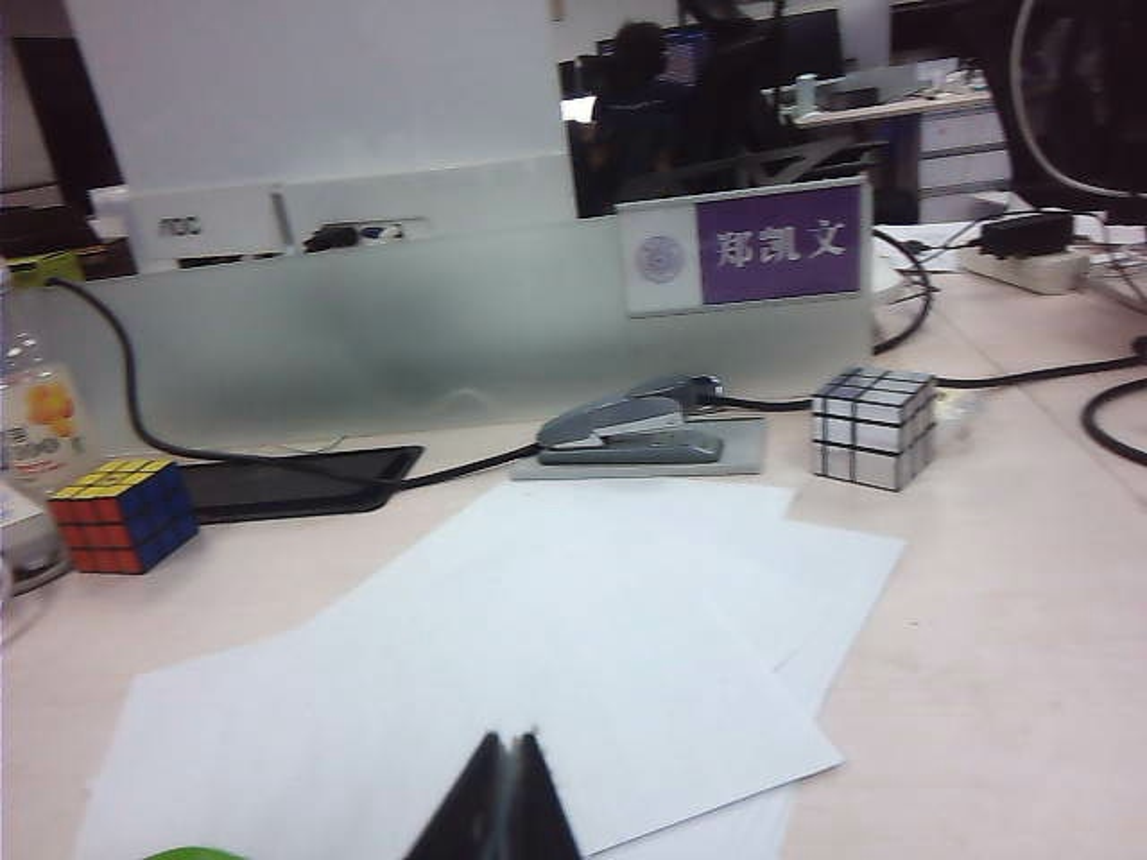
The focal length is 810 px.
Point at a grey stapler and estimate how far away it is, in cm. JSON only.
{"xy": [635, 425], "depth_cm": 57.7}
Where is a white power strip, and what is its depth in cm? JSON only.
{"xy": [1049, 273], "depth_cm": 82.1}
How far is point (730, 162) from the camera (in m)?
0.826
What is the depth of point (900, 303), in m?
0.850
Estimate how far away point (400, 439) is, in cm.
70.7
